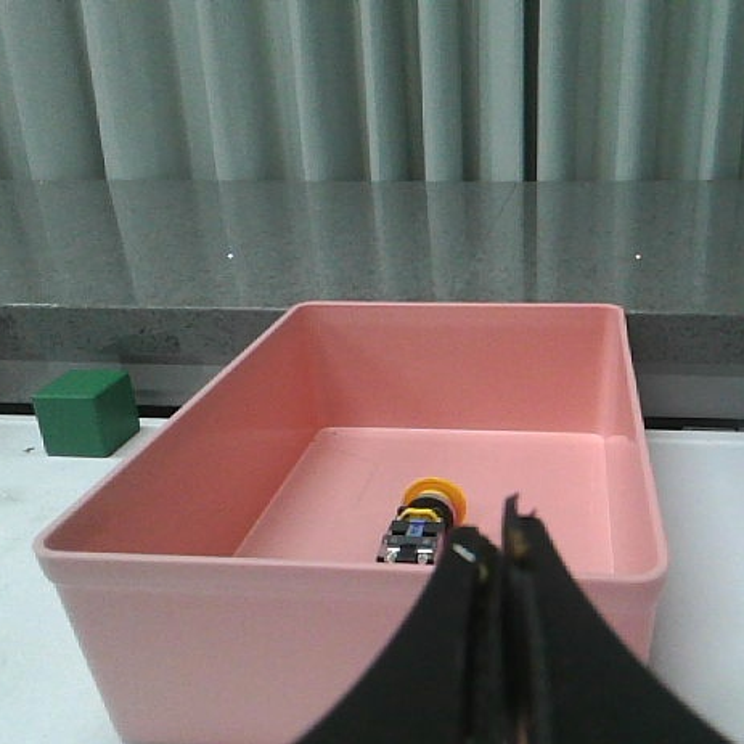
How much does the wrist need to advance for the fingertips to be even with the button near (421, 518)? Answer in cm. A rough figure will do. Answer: 27
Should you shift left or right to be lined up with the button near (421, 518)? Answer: left
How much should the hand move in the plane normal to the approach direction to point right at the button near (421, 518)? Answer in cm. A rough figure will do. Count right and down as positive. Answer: [-4, 15]
